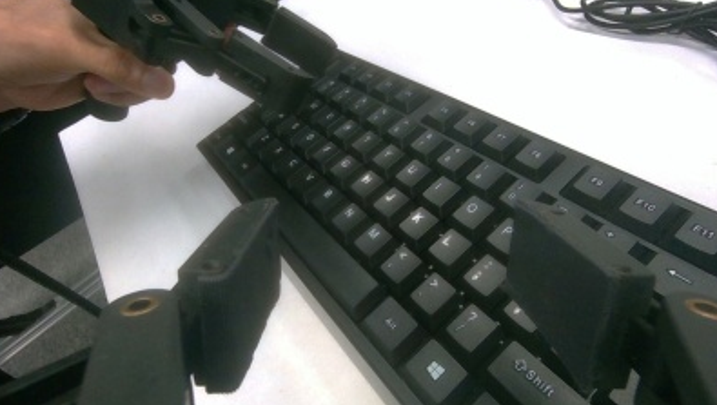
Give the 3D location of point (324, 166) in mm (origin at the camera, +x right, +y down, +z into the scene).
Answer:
(-19, -20, 219)

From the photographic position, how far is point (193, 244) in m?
0.240

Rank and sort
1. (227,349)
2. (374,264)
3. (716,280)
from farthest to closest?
(374,264)
(716,280)
(227,349)

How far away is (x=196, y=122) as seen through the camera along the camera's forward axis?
12.90 inches

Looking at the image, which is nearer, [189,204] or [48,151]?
[189,204]

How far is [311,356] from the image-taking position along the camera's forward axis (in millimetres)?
173

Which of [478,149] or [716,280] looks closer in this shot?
[716,280]

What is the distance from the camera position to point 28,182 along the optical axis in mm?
1103

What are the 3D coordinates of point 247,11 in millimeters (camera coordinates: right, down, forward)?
(-64, -111, 227)

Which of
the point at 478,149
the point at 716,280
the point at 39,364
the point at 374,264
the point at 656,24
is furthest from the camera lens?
the point at 39,364

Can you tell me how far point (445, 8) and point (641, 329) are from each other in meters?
0.323

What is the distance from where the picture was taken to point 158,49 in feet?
0.555

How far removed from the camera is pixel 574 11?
0.261 m

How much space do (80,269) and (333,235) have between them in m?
1.367

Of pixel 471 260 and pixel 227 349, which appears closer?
pixel 227 349

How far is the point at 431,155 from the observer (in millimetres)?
199

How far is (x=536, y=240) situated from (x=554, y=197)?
0.088 meters

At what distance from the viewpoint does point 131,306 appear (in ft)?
0.214

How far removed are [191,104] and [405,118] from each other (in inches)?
8.72

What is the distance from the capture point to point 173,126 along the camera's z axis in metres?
0.336

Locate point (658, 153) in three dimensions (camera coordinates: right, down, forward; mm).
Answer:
(142, -23, 185)

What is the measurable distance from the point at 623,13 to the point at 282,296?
27.4 cm

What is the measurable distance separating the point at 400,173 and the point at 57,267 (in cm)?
148.9
